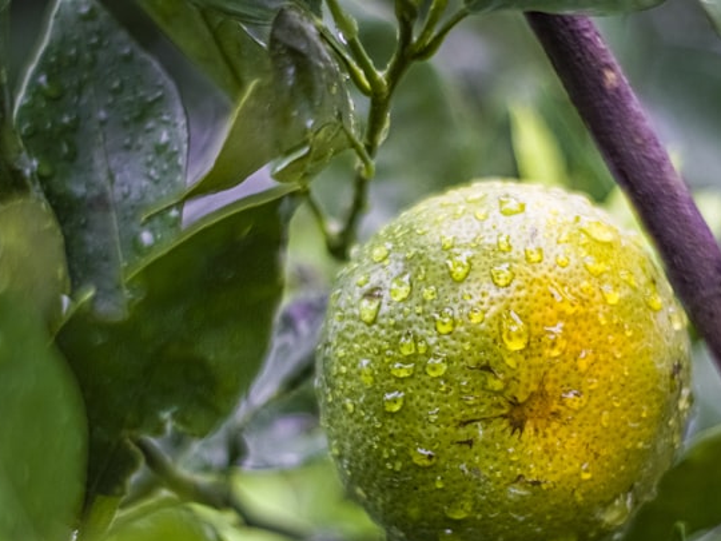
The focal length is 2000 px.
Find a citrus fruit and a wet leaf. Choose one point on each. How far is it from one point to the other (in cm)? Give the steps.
Citrus fruit: pixel (504, 376), depth ≈ 34.1 cm
Wet leaf: pixel (180, 335), depth ≈ 33.0 cm
Offset in the image plane ≈ 5.4 cm
Depth offset = 34.1 − 33.0 = 1.1 cm
Distance = √(offset in the image plane² + depth offset²) = √(5.4² + 1.1²) = 5.5 cm
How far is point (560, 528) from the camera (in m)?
0.353
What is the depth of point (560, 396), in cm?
34.5
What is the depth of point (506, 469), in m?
0.344
